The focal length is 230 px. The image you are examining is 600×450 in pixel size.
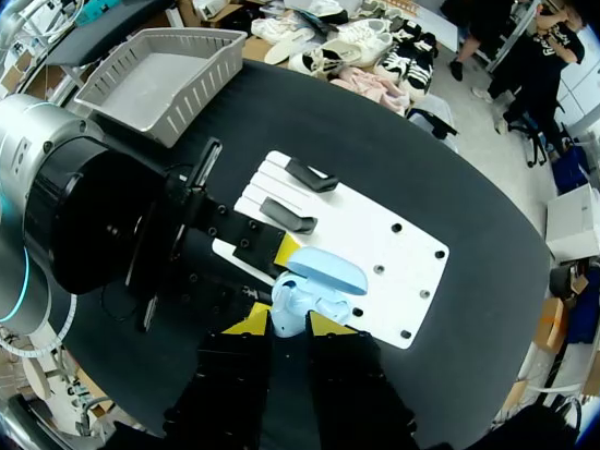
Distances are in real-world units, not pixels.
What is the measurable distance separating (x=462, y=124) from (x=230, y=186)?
5.816 feet

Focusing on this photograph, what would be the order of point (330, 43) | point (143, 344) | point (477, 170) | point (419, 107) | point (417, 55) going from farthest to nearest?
point (419, 107) > point (417, 55) > point (330, 43) > point (477, 170) > point (143, 344)

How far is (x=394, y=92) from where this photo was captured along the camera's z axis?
22.71 inches

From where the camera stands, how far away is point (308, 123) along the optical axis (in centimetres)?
33.2

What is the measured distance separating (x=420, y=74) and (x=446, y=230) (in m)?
0.645

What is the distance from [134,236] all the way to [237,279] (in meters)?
0.182

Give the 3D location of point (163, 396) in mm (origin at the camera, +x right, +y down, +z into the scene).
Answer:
(-206, 265, 232)

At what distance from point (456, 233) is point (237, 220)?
33.4 cm

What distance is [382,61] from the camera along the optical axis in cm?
63.8

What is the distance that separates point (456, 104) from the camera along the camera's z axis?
4.364 ft

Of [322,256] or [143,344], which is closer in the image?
[322,256]

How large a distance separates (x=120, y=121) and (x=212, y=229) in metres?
0.315

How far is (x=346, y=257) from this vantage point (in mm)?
282

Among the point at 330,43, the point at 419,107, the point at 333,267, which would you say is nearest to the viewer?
the point at 333,267

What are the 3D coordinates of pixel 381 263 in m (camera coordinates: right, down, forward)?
(0.105, 0.049, 0.282)

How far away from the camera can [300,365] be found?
0.849 ft

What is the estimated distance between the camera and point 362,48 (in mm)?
614

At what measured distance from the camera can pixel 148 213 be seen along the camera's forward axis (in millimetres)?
113

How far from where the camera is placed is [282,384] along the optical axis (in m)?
0.252

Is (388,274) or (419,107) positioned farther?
(419,107)

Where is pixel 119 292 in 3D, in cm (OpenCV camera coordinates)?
(-27.6, 10.5, 26.2)

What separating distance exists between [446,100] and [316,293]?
1930mm

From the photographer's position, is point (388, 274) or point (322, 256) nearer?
point (322, 256)
